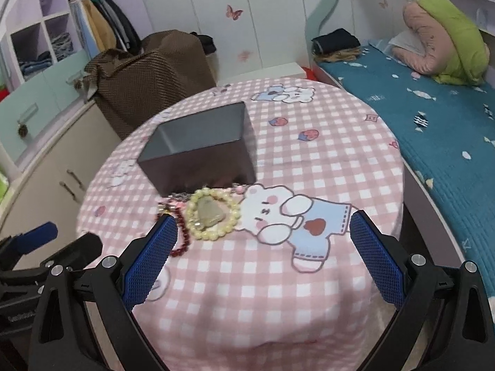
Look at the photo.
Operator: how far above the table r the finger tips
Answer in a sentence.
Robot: The tips are 0.081 metres up.
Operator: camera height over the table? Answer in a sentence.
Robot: It's 0.190 metres up.
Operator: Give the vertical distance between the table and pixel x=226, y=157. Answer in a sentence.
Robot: It's 0.048 metres up.
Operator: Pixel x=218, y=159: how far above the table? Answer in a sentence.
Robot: Its height is 0.047 metres.
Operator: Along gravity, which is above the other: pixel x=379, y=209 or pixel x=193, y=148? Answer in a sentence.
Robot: Pixel x=193, y=148 is higher.
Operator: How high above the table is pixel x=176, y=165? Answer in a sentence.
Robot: It's 0.049 metres up.
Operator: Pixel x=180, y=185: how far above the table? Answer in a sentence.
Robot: Its height is 0.017 metres.
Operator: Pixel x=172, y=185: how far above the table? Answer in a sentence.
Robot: Its height is 0.019 metres.
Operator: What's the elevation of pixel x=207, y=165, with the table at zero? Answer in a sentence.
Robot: Its height is 0.041 metres.
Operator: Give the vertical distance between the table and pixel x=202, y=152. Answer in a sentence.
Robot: Its height is 0.060 metres.
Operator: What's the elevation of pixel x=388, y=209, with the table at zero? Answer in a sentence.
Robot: It's 0.000 metres up.
